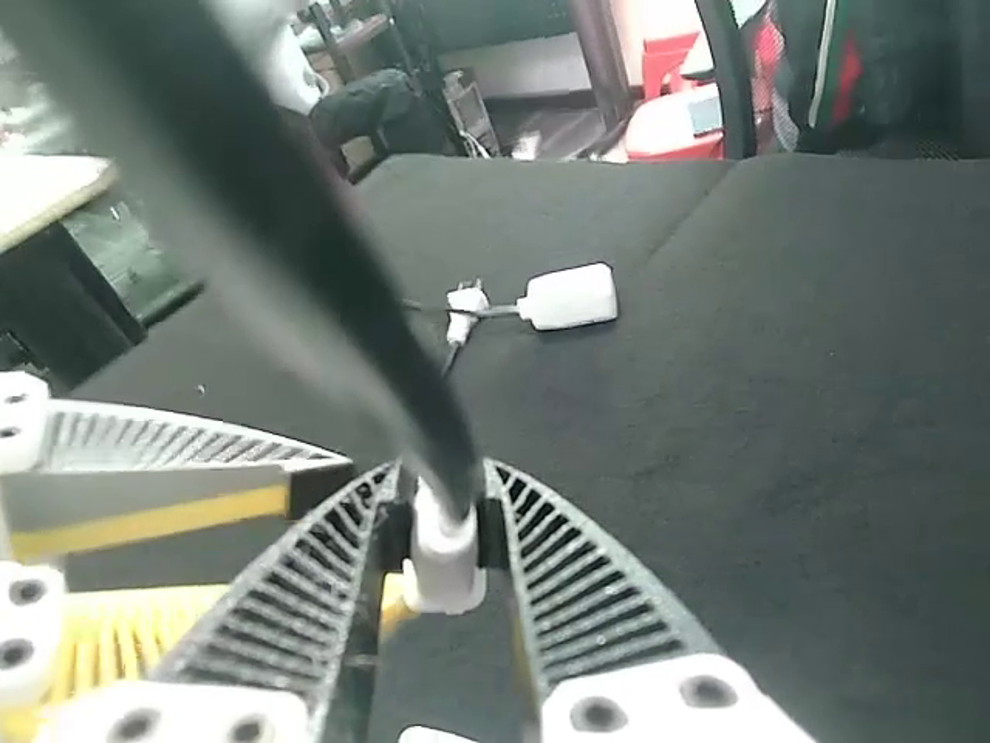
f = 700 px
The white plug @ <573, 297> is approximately 3 centimetres in width.
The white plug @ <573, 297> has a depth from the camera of 39 centimetres.
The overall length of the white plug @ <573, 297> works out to 6 centimetres.
